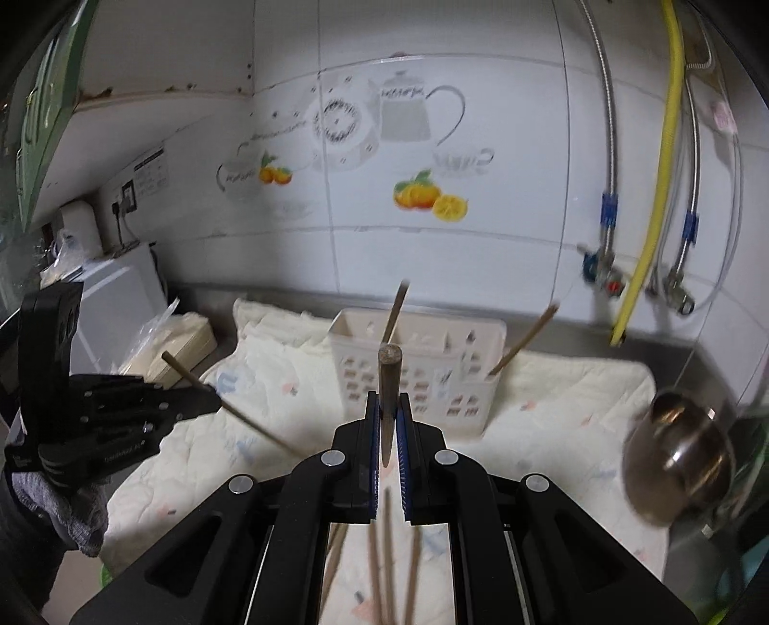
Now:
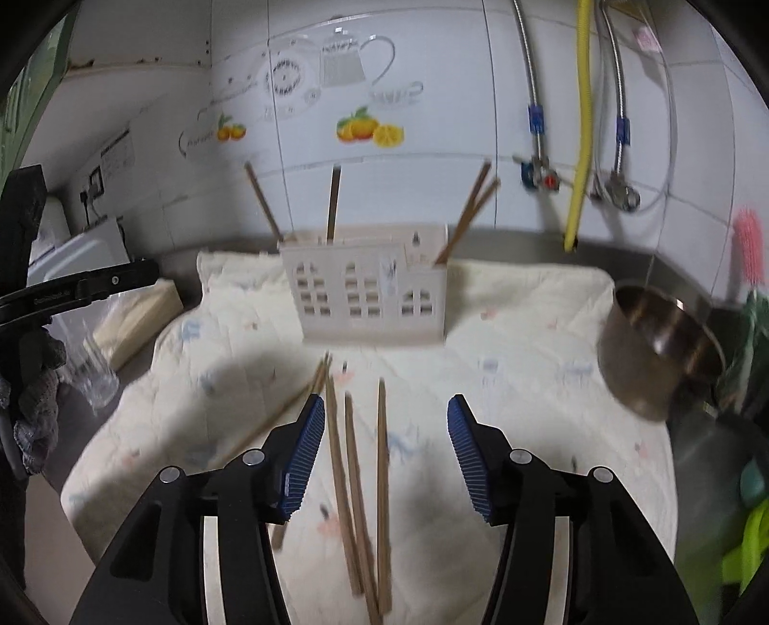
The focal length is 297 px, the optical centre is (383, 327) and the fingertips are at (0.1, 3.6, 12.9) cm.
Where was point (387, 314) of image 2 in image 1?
[433, 412]
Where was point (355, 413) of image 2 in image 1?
[393, 508]
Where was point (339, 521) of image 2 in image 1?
[372, 606]
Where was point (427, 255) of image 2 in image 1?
[480, 356]
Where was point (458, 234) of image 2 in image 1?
[516, 351]
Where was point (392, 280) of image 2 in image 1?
[444, 386]
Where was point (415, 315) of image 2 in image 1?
[460, 415]
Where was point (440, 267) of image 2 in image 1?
[493, 377]
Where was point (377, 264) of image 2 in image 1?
[432, 373]
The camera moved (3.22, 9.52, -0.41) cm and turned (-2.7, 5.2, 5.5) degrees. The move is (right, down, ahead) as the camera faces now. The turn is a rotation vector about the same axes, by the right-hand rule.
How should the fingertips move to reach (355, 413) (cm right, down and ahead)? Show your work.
Match in image 1: (393, 508)
Lens distortion: too large to triangulate
Depth by eye ≈ 29.4 cm
Right of the camera ≈ -2.8 cm
Down from the camera ≈ 8.9 cm
Offset = (right, down, depth) − fingertips = (-2.8, 8.9, 29.4) − (0.1, 3.6, 12.9) = (-2.9, 5.3, 16.5) cm
Is that point where the fingertips would close? no
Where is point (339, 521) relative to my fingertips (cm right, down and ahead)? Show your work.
Match in image 1: (372, 606)
Lens distortion: too large to triangulate
Depth by eye ≈ 19.8 cm
Right of the camera ≈ -3.5 cm
Down from the camera ≈ 15.5 cm
Offset = (right, down, depth) − fingertips = (-3.5, 15.5, 19.8) − (0.1, 3.6, 12.9) = (-3.6, 11.9, 6.9) cm
Is that point where the fingertips would close? no
